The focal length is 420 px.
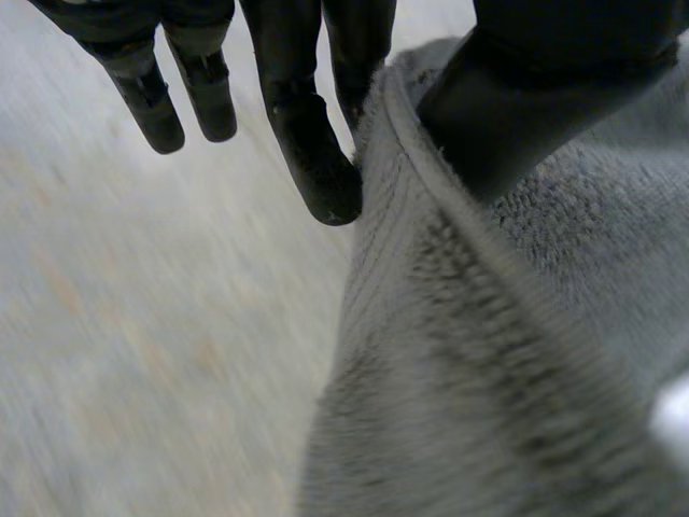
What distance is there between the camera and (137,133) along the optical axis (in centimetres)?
63.1

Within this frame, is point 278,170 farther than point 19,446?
Yes

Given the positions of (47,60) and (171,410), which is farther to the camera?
(47,60)

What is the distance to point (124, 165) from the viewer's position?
0.613 m

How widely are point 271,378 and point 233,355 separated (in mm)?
60

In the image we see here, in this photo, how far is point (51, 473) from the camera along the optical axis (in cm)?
49.0

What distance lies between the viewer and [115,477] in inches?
19.74

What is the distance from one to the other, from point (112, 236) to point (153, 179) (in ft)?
0.332

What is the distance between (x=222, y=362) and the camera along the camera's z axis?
56.4 cm

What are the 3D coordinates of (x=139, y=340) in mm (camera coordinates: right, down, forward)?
(-270, 103, 550)

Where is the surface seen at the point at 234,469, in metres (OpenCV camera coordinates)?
(-0.141, 0.261, 0.530)

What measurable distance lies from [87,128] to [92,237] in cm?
17.2

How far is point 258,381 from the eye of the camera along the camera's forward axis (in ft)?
1.857

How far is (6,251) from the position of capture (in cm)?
54.8

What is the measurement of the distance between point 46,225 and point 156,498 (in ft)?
1.256

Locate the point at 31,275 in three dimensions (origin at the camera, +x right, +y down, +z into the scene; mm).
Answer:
(-409, 17, 546)

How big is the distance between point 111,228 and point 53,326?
14.6 centimetres

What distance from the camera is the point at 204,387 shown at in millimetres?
550

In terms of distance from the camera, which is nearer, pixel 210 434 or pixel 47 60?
pixel 210 434

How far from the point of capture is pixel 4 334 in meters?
0.520

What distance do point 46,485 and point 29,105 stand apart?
516 millimetres
